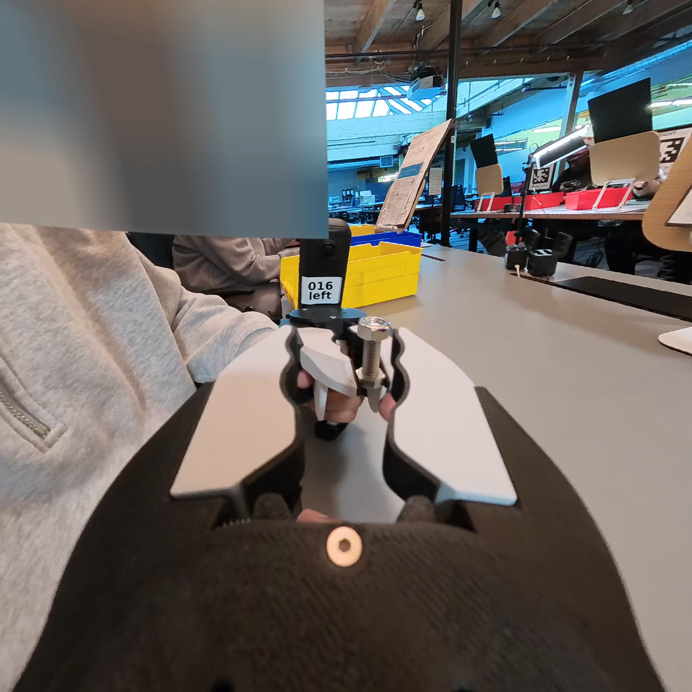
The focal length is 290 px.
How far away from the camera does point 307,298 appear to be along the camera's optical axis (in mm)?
283

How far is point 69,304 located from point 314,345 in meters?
0.162

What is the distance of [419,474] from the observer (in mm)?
67

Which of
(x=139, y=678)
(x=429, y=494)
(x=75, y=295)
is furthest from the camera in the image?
(x=75, y=295)

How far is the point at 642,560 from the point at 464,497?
208 millimetres

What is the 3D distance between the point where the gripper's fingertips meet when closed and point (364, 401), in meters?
0.201

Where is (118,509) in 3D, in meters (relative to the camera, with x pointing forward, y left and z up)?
(0.058, 0.046, -0.033)

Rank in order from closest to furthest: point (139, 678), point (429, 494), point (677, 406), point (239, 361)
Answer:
point (139, 678), point (429, 494), point (239, 361), point (677, 406)

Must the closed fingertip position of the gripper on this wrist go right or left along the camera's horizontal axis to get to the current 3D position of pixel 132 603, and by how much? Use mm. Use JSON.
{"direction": "left", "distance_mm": 31}

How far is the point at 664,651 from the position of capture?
0.454 ft

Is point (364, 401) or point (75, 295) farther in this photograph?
point (364, 401)

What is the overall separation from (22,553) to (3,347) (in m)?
0.100

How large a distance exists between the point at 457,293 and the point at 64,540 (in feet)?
2.239

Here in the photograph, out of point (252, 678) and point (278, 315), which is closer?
point (252, 678)

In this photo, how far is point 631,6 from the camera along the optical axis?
4891mm

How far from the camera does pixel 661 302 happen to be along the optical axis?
1.628ft

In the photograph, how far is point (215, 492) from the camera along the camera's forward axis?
2.45 inches

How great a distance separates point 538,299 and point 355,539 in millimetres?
653

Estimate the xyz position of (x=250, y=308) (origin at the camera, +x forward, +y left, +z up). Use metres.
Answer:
(1.034, 0.341, 0.133)

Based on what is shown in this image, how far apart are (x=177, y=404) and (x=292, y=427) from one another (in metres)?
0.235

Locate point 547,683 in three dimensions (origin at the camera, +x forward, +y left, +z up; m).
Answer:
(0.038, -0.026, -0.044)

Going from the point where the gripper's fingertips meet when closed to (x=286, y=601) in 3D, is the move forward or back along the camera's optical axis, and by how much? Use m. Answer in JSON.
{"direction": "back", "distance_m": 0.102}

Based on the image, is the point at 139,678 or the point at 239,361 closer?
the point at 139,678

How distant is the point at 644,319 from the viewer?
448 millimetres

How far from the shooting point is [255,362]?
10.2 cm

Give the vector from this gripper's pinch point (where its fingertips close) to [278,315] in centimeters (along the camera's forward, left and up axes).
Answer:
(88.7, 24.1, 10.1)

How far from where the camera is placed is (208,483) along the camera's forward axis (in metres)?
0.064
